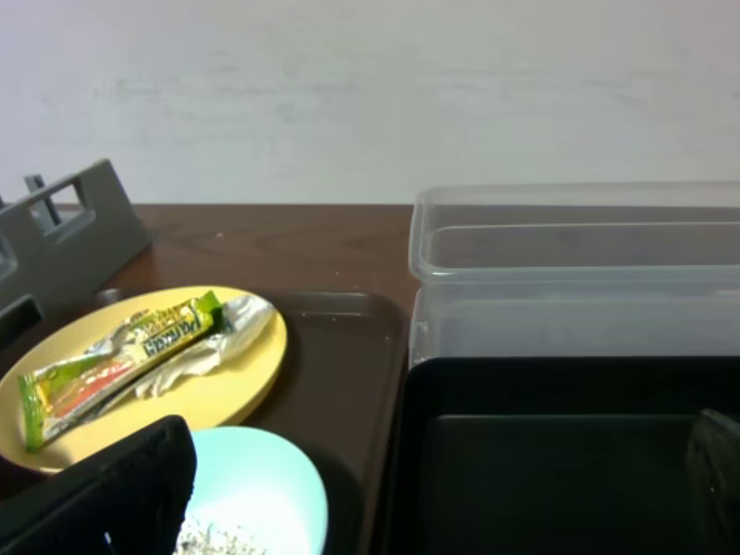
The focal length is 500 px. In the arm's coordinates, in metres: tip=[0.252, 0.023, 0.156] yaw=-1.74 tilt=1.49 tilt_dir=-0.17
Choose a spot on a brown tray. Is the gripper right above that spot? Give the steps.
Brown tray: at (327, 407)
Where the gripper would land: below the picture
Gap right in the picture ≈ -0.076 m
Gap up in the picture ≈ 0.179 m
Picture right, in the arm's axes = (cos(yaw), sin(yaw)) = (cos(-1.74), sin(-1.74)) = (-0.168, -0.986)
Picture up, in the arm's axes = (-sin(yaw), cos(yaw)) = (0.986, -0.168)
Move = gap right × picture right + gap up × picture up = -0.076 × (-0.168, -0.986) + 0.179 × (0.986, -0.168) = (0.189, 0.045) m
New position = tip + move = (0.252, 0.023) + (0.189, 0.045) = (0.441, 0.068) m
Distance to move = √(0.189² + 0.045²) = 0.194 m
Lined up (within 0.02 m)? 0.194 ≥ 0.02, so no
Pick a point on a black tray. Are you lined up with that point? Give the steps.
Black tray: at (538, 446)
Where the gripper would land: below the picture
Gap right in the picture ≈ 0.056 m
Gap up in the picture ≈ 0.146 m
Picture right, in the arm's axes = (cos(yaw), sin(yaw)) = (cos(-1.74), sin(-1.74)) = (-0.168, -0.986)
Picture up, in the arm's axes = (-sin(yaw), cos(yaw)) = (0.986, -0.168)
Move = gap right × picture right + gap up × picture up = 0.056 × (-0.168, -0.986) + 0.146 × (0.986, -0.168) = (0.135, -0.080) m
New position = tip + move = (0.252, 0.023) + (0.135, -0.080) = (0.387, -0.057) m
Distance to move = √(0.135² + (-0.080)²) = 0.157 m
Lined up (within 0.02 m)? 0.157 ≥ 0.02, so no
